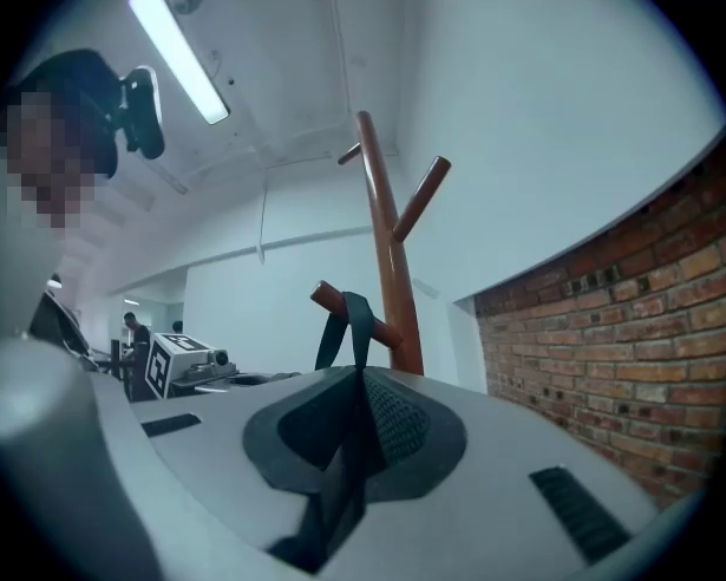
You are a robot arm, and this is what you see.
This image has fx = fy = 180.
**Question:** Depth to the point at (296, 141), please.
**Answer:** 1443 millimetres.

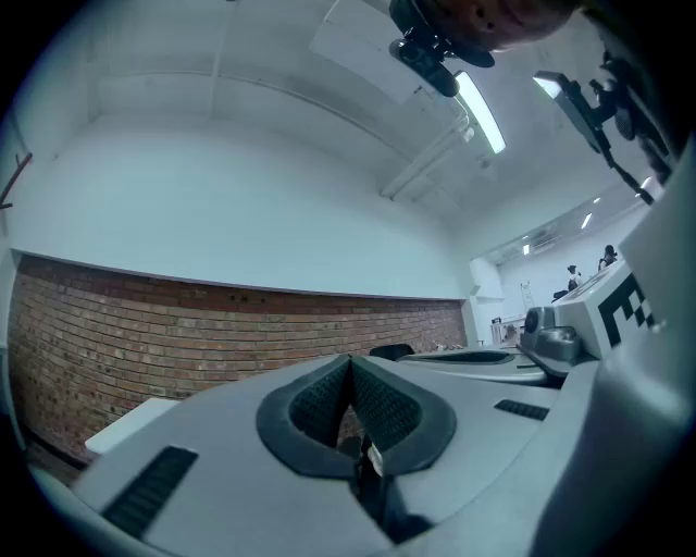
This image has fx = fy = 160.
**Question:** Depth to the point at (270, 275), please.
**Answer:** 946 millimetres.

